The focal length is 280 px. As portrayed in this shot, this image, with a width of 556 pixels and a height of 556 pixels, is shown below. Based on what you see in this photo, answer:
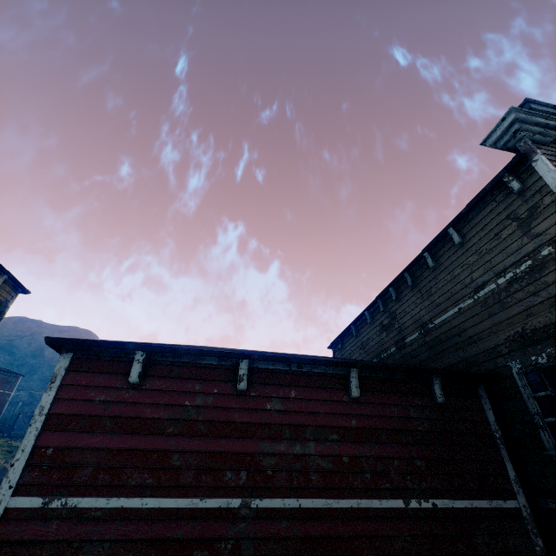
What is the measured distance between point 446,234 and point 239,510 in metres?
8.18

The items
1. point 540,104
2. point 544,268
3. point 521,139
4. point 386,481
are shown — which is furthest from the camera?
point 540,104

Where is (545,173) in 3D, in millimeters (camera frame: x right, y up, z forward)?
(5383, 2109, 5602)

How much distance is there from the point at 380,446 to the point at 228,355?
3103 mm

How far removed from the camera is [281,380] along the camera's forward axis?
16.8 ft

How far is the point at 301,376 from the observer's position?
5250 mm

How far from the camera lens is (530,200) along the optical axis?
19.2 feet

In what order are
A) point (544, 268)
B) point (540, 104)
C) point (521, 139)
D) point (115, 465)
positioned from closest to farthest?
point (115, 465), point (544, 268), point (521, 139), point (540, 104)

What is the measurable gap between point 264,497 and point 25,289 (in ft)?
40.4

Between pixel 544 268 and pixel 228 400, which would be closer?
pixel 228 400

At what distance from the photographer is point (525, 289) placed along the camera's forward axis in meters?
5.73

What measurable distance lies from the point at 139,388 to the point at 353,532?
156 inches

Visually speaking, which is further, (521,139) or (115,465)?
(521,139)

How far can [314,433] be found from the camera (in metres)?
4.76

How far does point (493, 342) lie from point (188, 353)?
258 inches

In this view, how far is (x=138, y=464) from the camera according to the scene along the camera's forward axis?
4062 mm

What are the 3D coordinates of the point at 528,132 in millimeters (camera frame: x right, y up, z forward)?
(5561, 3229, 6168)

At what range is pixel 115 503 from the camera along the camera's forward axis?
12.4ft

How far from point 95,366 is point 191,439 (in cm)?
202

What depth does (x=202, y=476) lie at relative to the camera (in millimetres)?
4137

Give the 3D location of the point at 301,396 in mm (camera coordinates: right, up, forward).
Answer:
(417, -2148, 5035)

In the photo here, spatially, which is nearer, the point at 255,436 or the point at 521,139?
the point at 255,436

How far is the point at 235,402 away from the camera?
15.7ft
